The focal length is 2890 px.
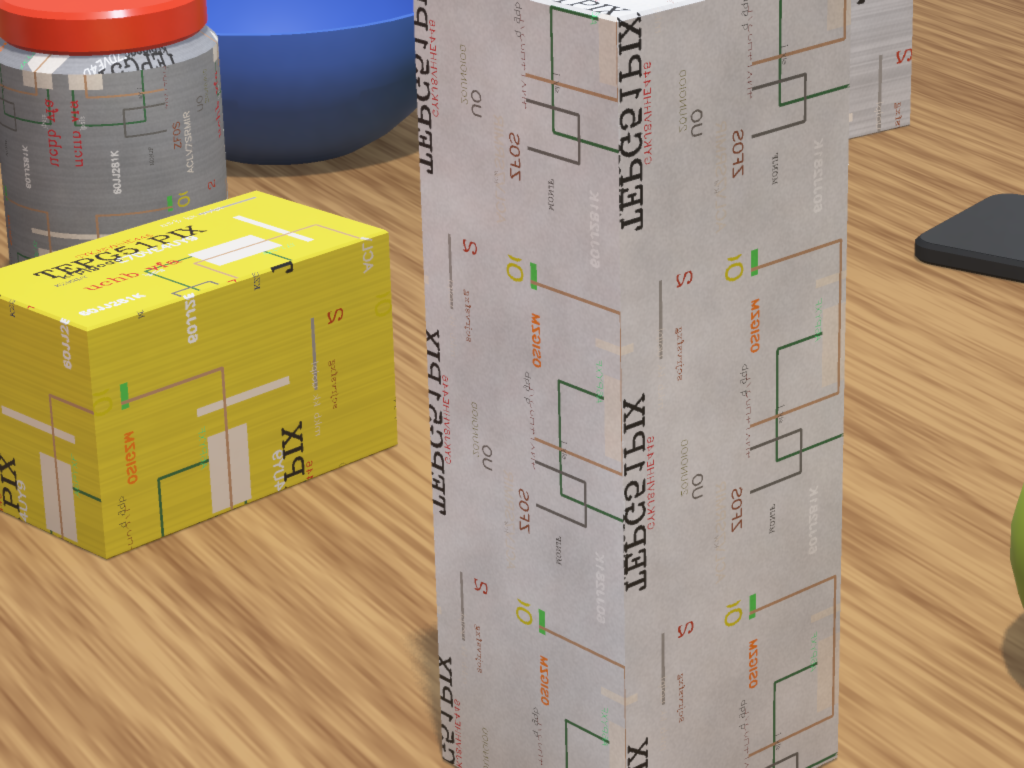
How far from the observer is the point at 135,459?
837 mm

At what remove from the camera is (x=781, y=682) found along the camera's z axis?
2.283 ft

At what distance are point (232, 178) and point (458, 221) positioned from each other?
53.5cm

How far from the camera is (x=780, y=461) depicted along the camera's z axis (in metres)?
0.674

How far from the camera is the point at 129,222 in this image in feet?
3.245

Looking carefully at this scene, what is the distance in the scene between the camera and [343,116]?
1164mm

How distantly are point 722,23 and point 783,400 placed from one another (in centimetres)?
9.5

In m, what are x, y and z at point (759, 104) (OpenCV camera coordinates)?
(0.055, -0.062, 0.637)

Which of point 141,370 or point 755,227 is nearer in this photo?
point 755,227

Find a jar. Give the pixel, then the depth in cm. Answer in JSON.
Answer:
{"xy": [106, 118], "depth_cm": 97.5}

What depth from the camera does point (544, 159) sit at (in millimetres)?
631

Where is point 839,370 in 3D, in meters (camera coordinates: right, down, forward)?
(0.077, -0.003, 0.679)

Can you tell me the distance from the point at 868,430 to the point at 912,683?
173mm

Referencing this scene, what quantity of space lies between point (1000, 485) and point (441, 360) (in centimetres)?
25.7

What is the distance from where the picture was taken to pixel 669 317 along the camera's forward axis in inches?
25.03

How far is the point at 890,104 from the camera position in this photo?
121.8cm

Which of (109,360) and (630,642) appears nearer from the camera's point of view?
(630,642)

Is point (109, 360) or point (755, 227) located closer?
point (755, 227)
